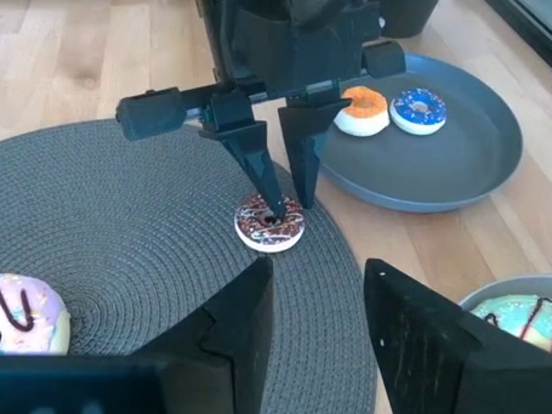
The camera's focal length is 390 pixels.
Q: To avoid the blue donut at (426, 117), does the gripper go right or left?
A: left
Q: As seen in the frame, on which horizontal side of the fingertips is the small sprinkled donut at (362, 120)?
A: right
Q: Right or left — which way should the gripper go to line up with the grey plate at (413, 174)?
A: right
